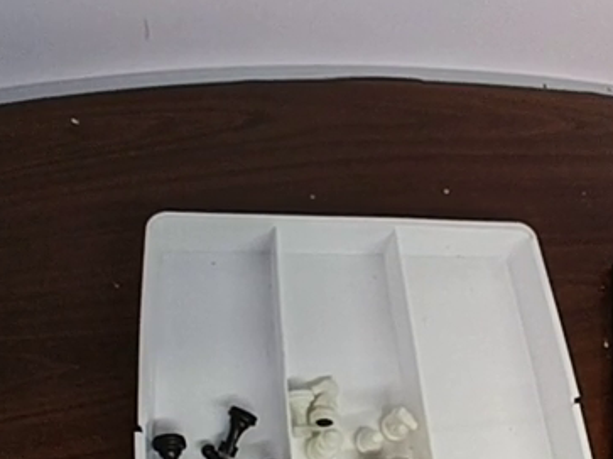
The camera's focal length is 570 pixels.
Find the distance between pixel (396, 306) and the camera.
(1) 0.371m
(2) 0.239m
(3) 0.154m
(4) 0.576m
(1)
Please tell me the depth of pixel (502, 340) as seen from the camera.
(1) 2.484m
(2) 0.379m
(3) 0.709m
(4) 1.327m
(2)
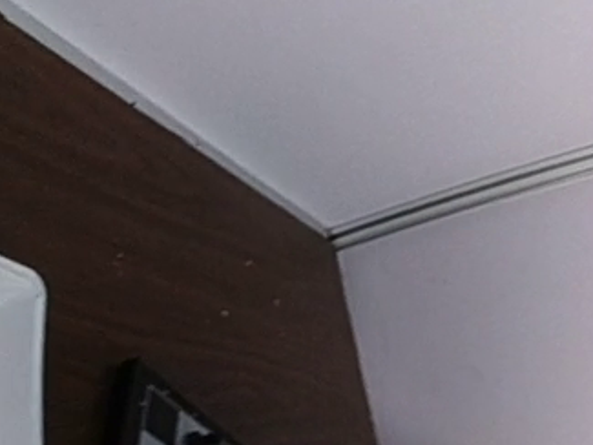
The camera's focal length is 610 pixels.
Find the distance between pixel (104, 402) and the camera.
(1) 0.363m
(2) 3.847m
(3) 1.751m
(4) 0.797m
(1)
Please tell me the depth of pixel (364, 440) as seen from the camera.
(1) 0.724m
(2) 1.317m
(3) 0.219m
(4) 0.398m
(1)
